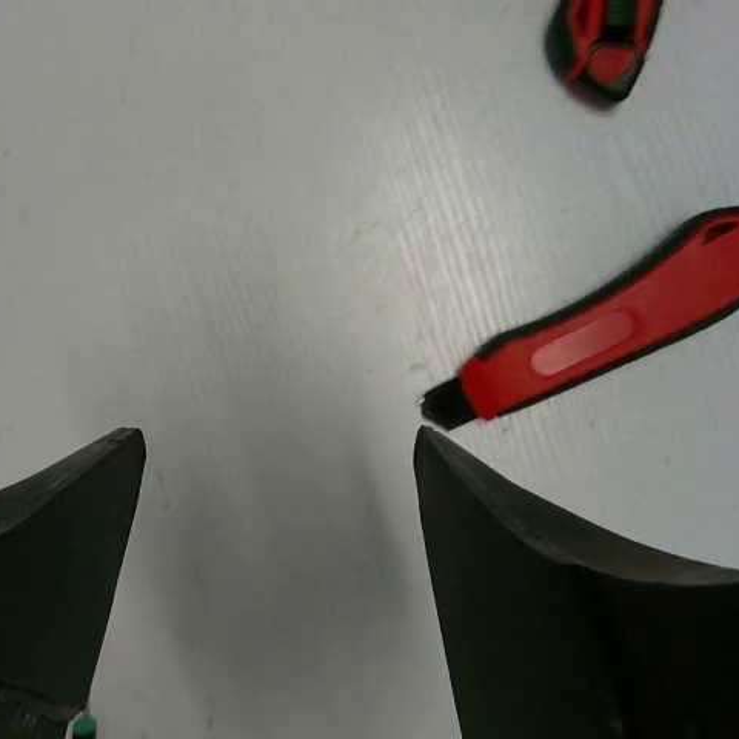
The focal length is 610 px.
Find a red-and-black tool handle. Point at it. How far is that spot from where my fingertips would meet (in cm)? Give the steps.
Where the fingertips would meet: pixel (276, 445), depth ≈ 14.9 cm
Red-and-black tool handle: pixel (598, 39), depth ≈ 23.8 cm
Forward = object depth - fingertip depth = 23.8 - 14.9 = 8.9 cm
Right of the fingertips ≈ 12.4 cm
Down from the fingertips ≈ -15.2 cm
Distance = sqrt(forward^2 + right^2 + down^2) = sqrt(8.9^2 + 12.4^2 + (-15.2)^2) = 21.5 cm
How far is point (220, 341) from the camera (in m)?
0.278
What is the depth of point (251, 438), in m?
0.277
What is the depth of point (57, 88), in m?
0.283
